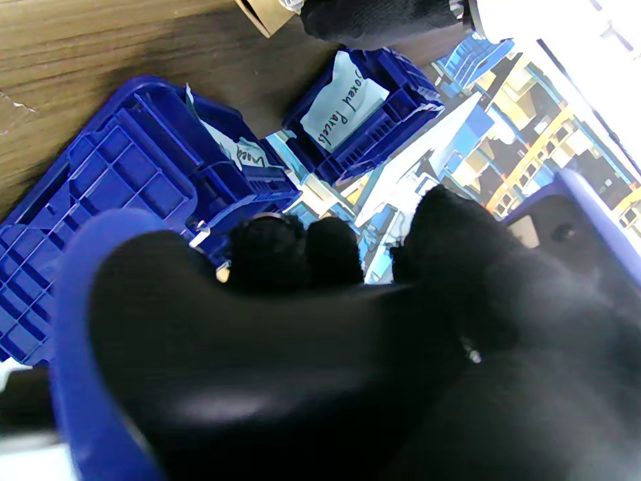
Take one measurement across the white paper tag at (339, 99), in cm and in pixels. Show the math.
Actual span ≈ 12.1 cm
Edges: (308, 133), (362, 76)
Span in pixels = √((362 - 308)² + (133 - 76)²) = 79 px
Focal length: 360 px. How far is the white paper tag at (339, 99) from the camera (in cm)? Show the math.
Depth = focal length × actual span / span in pixels = 360 × 12.1 / 79 = 55.1 cm
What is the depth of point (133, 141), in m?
0.269
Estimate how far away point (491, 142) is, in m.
1.041
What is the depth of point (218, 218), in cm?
29.8
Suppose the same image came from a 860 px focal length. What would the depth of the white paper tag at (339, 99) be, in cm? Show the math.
Depth = focal length × actual span / span in pixels = 860 × 12.1 / 79 = 131.7 cm
